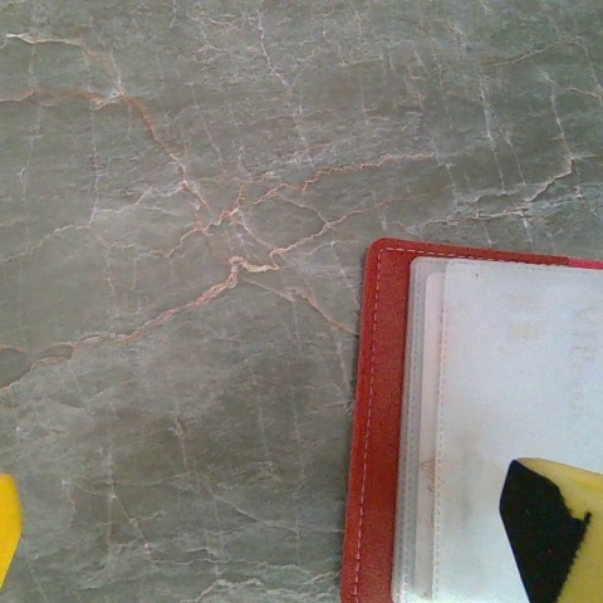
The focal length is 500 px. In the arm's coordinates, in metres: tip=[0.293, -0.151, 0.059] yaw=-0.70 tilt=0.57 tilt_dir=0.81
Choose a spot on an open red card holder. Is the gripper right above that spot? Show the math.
Open red card holder: at (374, 429)
Where the gripper would land: (254, 442)
Offset right in the image ~ 0.034 m
Offset up in the image ~ 0.004 m
Image right, in the arm's axes = (cos(yaw), sin(yaw)) = (cos(-0.70), sin(-0.70)) = (0.765, -0.644)
Image up, in the arm's axes = (-sin(yaw), cos(yaw)) = (0.644, 0.765)
Move = offset right * image right + offset up * image up = 0.034 * (0.765, -0.644) + 0.004 * (0.644, 0.765) = (0.029, -0.019) m
New position = tip + move = (0.293, -0.151) + (0.029, -0.019) = (0.322, -0.170) m
Length of the move = sqrt(0.029**2 + (-0.019)**2) = 0.035 m
Lined up (within 0.02 m)? 0.035 >= 0.02, so no
